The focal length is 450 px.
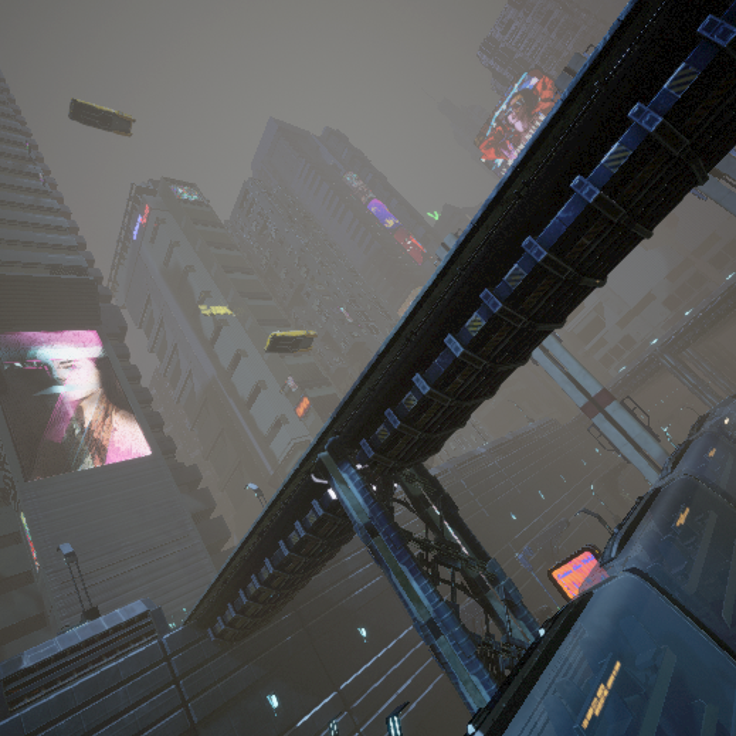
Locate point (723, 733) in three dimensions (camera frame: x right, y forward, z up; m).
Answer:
(6.86, 8.18, -7.05)

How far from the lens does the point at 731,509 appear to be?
49.8 ft

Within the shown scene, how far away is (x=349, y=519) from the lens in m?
14.3

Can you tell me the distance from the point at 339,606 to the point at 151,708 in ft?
31.0

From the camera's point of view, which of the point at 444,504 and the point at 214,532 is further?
the point at 214,532

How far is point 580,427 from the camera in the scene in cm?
5637

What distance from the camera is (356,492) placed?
42.5 ft

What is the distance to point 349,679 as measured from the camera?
22026mm

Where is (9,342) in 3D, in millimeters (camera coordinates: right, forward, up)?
(-42507, 57078, 2984)

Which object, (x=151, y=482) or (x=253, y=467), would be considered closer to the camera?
(x=151, y=482)

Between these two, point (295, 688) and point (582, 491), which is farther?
point (582, 491)

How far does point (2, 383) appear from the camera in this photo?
2093 inches

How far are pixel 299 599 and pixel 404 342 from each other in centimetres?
1807

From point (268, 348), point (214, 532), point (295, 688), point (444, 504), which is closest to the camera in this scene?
point (444, 504)

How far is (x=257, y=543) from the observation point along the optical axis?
53.9 ft

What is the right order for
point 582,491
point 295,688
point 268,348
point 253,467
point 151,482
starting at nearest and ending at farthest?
1. point 295,688
2. point 268,348
3. point 151,482
4. point 582,491
5. point 253,467

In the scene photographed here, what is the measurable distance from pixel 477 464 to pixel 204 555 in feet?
76.5

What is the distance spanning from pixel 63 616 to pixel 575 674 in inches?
1149

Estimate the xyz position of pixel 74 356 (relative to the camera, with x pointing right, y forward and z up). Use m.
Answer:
(-36.78, 59.83, 1.38)

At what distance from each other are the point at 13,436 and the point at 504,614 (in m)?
58.2

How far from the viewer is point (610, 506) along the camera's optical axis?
46.6m

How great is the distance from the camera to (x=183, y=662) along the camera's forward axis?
1938 centimetres

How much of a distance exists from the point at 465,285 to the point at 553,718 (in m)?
8.74
